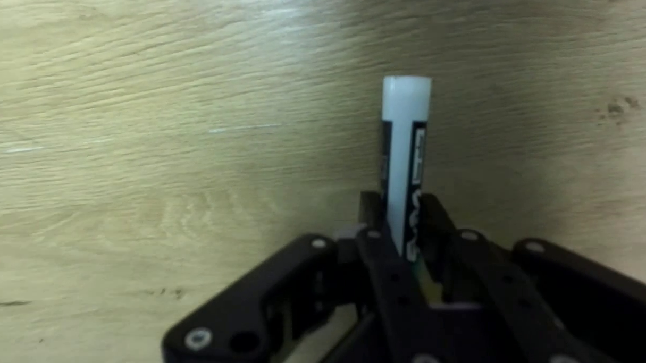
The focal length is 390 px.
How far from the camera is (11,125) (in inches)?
9.44

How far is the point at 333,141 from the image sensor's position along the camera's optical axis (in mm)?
246

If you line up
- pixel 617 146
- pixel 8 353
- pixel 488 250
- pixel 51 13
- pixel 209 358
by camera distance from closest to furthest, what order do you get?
pixel 209 358 < pixel 488 250 < pixel 51 13 < pixel 617 146 < pixel 8 353

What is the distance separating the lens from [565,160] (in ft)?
0.82

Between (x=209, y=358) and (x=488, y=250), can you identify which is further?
(x=488, y=250)

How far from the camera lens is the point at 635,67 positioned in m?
0.23

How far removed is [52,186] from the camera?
25.3cm

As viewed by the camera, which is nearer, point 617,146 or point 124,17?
point 124,17

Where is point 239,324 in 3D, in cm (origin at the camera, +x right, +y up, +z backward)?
(-1.9, -3.2, -8.7)

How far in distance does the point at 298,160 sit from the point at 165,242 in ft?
0.36

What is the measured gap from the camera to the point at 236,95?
0.24 meters

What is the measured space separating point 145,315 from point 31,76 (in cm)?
17.6

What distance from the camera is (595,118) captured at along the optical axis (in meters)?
0.24

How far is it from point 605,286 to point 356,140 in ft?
0.53

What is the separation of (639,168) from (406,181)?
7.86 inches

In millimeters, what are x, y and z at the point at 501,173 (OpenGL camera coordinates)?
(116, 5, -254)

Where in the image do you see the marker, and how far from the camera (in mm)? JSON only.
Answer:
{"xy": [407, 139], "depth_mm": 149}

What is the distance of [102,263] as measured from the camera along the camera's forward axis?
0.894ft
